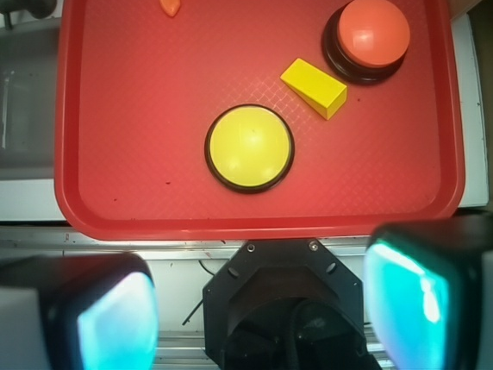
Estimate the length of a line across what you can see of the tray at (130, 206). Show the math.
Physical span ≈ 43.6 cm
Edges: (57, 98), (458, 98)
Span in pixels = 458 − 57 = 401 px
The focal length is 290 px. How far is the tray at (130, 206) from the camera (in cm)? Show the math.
Depth = focal length × physical span ÷ span in pixels = 290 × 43.6 ÷ 401 = 31.5 cm
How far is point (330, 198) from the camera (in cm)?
30.5
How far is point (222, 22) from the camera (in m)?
0.31
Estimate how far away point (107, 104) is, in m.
0.31
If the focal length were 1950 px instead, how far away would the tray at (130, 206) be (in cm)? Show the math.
Depth = focal length × physical span ÷ span in pixels = 1950 × 43.6 ÷ 401 = 212.0 cm
